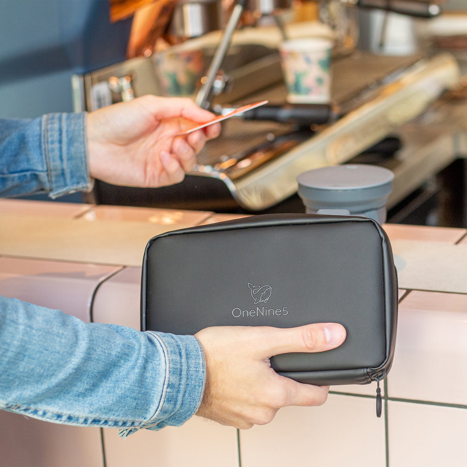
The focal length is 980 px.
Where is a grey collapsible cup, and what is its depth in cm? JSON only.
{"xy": [347, 191], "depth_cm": 86.8}
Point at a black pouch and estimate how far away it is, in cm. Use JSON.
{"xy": [281, 287], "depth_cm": 80.3}
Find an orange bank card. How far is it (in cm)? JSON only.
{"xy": [224, 117], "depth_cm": 94.2}
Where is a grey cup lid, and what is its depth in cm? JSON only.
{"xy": [346, 177], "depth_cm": 89.5}
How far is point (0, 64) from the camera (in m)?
1.316
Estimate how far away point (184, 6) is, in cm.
149.5
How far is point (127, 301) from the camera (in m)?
0.946
